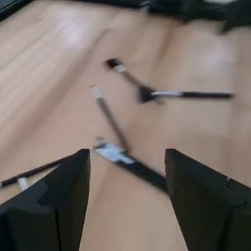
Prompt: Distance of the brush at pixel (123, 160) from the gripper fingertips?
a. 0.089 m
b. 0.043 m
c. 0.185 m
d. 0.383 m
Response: c. 0.185 m

